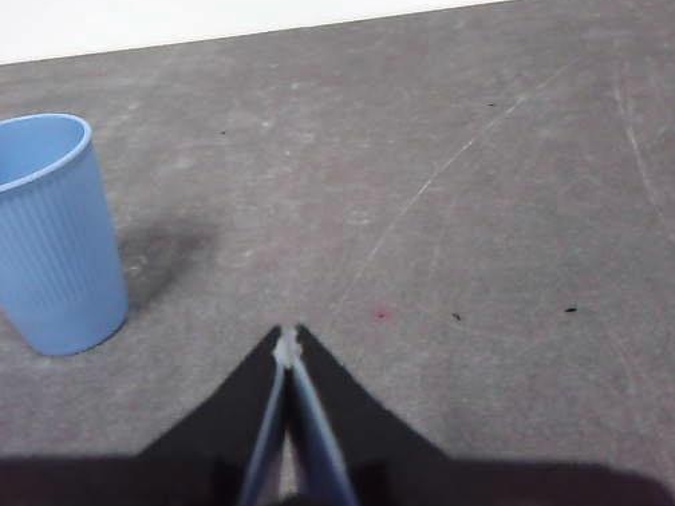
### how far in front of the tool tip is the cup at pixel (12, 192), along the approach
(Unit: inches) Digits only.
4.9

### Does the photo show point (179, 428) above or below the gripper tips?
below

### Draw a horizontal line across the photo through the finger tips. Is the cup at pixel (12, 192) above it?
yes

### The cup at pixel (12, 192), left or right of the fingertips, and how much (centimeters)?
left: 11.4

